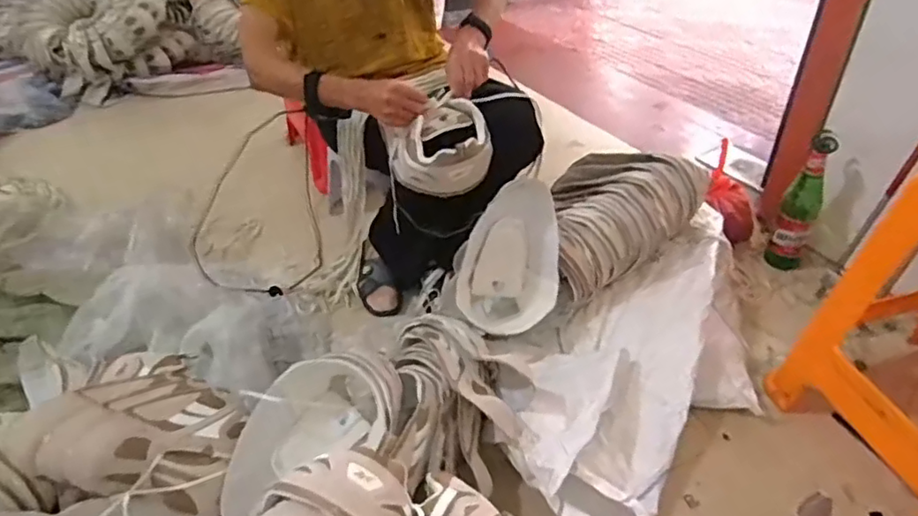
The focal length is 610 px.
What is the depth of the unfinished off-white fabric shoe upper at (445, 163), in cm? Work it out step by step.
Endpoints: (385, 143), (491, 143)
Real size: about 17.6 cm
Size in pixels = 491 - 385 = 106 px
Depth = focal length * real size / size in pixels = 610 * 17.6 / 106 = 101.3 cm
